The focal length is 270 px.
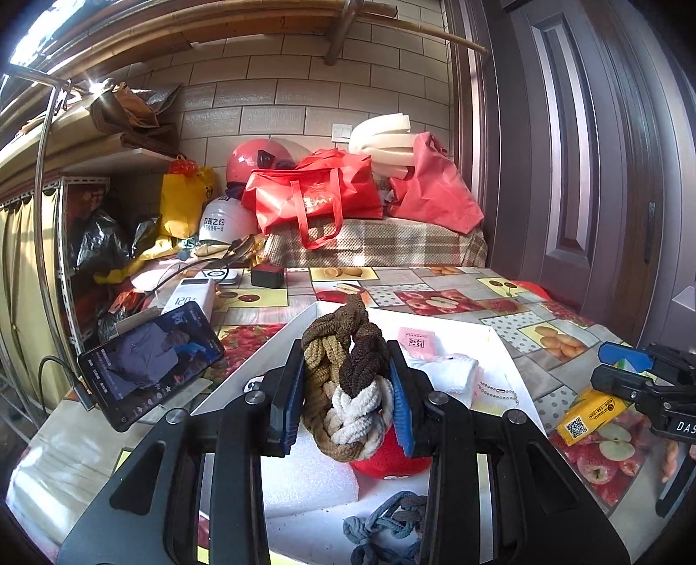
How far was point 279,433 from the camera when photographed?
6.8 centimetres

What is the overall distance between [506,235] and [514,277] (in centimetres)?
18.1

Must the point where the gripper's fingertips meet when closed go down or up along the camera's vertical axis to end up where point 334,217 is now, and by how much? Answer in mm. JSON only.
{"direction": "up", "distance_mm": 230}

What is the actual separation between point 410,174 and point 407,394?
3.078 ft

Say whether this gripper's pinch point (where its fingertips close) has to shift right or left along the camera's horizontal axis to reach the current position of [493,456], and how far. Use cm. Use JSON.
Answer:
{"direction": "right", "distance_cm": 4.6}

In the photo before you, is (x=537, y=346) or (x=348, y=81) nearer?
(x=537, y=346)

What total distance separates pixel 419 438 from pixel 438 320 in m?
0.288

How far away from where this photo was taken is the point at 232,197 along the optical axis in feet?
2.690

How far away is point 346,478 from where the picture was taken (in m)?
0.136

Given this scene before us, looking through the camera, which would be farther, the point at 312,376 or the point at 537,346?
the point at 537,346

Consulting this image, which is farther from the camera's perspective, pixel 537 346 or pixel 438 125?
pixel 438 125

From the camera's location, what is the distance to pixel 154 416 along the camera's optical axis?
177mm

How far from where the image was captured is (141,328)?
20.0 cm

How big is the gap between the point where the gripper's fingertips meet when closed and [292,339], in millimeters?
185

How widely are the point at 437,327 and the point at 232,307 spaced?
0.331 meters

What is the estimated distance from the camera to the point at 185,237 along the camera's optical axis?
79.2cm

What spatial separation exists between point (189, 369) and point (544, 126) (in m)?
1.240

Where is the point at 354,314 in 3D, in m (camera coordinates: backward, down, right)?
(-0.114, 0.013, 0.005)

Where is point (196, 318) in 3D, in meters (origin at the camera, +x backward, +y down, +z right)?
(-0.264, 0.038, -0.163)

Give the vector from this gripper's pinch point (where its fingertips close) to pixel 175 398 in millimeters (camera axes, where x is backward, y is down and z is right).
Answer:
(-69, 73, -158)

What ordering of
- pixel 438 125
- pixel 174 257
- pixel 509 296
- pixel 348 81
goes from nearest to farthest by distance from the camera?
pixel 509 296
pixel 174 257
pixel 348 81
pixel 438 125

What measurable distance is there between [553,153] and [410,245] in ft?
2.250

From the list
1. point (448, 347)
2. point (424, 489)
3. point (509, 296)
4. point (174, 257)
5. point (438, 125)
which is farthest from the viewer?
point (438, 125)

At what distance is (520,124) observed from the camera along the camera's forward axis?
74.1 centimetres

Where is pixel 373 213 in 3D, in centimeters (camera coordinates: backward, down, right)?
(-82.7, -22.7, 9.5)

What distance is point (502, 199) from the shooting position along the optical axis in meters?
0.816

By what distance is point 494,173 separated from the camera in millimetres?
813
